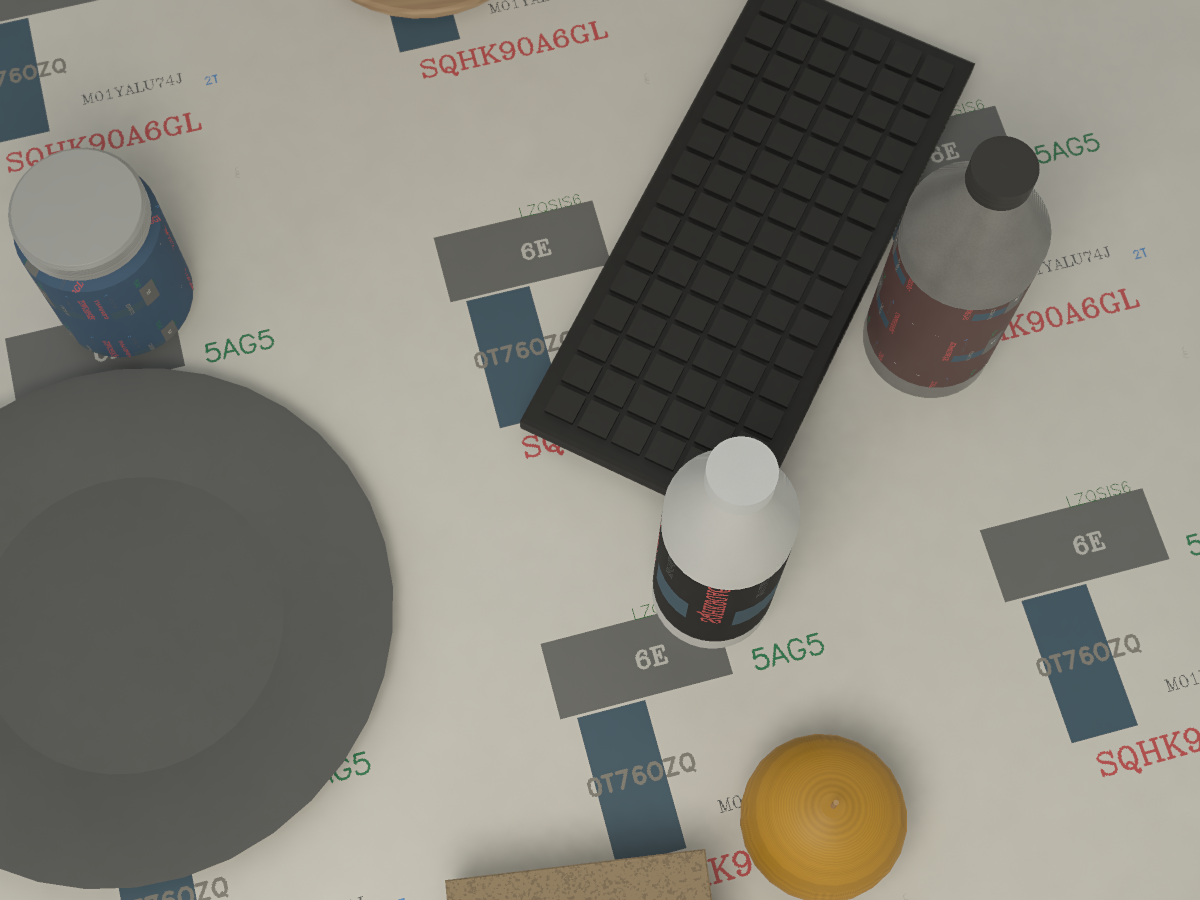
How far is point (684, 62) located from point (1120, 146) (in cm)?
24.6

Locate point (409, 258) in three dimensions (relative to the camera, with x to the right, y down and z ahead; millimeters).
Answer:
(-102, -103, 993)

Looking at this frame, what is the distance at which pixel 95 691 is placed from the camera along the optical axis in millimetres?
908

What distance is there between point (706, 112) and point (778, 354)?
0.477 feet

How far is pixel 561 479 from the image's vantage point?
952 mm

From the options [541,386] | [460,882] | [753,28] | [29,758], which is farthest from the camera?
[753,28]

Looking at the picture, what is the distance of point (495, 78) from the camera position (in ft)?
3.38

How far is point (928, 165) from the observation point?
1015 millimetres

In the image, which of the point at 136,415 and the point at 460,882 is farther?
the point at 136,415

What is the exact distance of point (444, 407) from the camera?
3.163ft

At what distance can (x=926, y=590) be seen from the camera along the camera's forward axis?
934 mm

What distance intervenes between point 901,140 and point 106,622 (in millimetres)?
490

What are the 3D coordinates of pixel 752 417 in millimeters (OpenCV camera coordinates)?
(78, -17, 946)

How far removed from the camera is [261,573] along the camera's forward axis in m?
0.93

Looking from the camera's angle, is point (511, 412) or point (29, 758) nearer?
point (29, 758)

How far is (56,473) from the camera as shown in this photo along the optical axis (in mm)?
941

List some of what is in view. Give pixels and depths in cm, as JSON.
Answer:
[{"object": "plate", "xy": [175, 624], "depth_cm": 91.9}, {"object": "bottle", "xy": [958, 270], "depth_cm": 83.8}]

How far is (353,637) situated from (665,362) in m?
0.21
